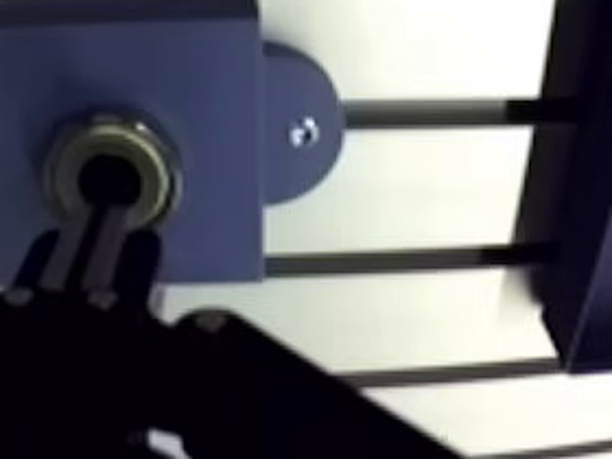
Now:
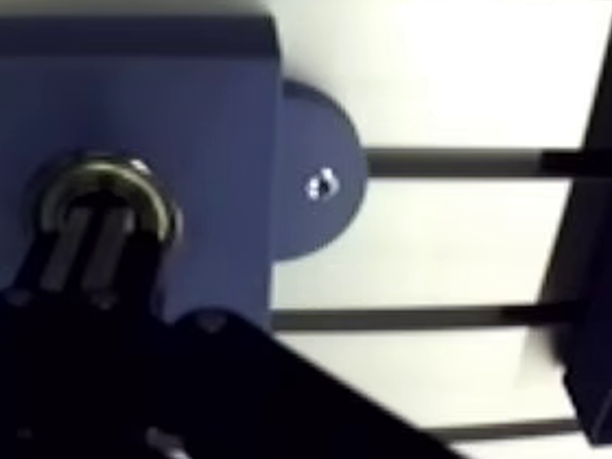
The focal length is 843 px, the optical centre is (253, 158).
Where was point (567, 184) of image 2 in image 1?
[529, 131]
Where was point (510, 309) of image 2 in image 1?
[486, 250]
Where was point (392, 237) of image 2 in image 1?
[371, 183]
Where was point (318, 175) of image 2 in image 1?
[301, 125]
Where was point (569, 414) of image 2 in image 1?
[550, 352]
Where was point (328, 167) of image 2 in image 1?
[310, 116]
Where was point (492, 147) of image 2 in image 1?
[457, 98]
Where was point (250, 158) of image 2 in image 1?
[238, 108]
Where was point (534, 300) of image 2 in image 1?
[508, 242]
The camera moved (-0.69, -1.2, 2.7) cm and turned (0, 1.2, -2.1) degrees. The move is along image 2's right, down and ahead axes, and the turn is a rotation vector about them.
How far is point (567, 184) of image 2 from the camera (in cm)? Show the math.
Match in image 1: (529, 131)
Lens distortion: too large to triangulate
Depth ~ 20.8 cm
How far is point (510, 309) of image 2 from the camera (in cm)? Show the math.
Match in image 1: (486, 250)
Lens distortion: too large to triangulate
Depth ~ 23.6 cm
